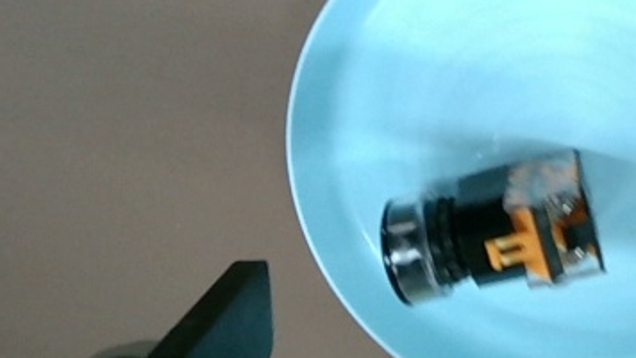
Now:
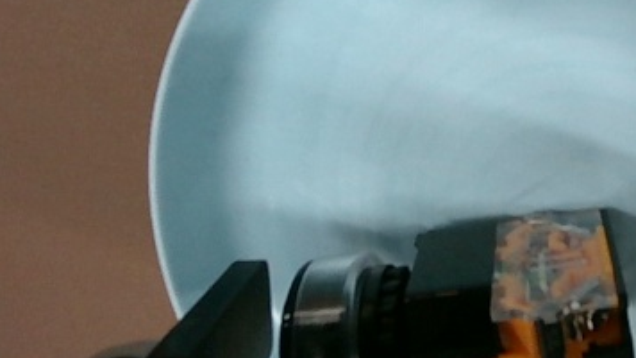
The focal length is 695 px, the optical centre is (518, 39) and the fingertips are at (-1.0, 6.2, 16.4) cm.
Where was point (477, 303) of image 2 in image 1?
[495, 204]
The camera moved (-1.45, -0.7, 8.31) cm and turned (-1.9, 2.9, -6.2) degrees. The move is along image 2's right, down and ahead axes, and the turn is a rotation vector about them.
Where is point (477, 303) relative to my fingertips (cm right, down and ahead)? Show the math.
Same point in image 1: (495, 204)
Lens distortion: small
Without the rotation = (495, 204) rotated by (1.9, -2.9, 6.2) degrees = (444, 175)
Parallax in y = 175 - 303 = -128 px
Pixels from centre = 175 - 39 = 136 px
Depth = (focal length × move down - pixels from centre × move ahead) / parallax = (695 × (-0.7) - 136 × 8.31) / (-128) = (-486.5 - 1130.16) / (-128) = -1616.66 / (-128) = 12.6 cm
Right of the camera = (x - centre x) × depth / focal length = (477 - 518) × 12.6 / 695 = -0.7 cm
Down from the camera = (y - centre y) × depth / focal length = (303 - 39) × 12.6 / 695 = 4.8 cm
From the fingertips = (right, down, depth) - fingertips = (-0.7, 4.8, 12.6) - (-1.0, 6.2, 16.4) = (0.3, -1.4, -3.8) cm
Between the fingers? maybe
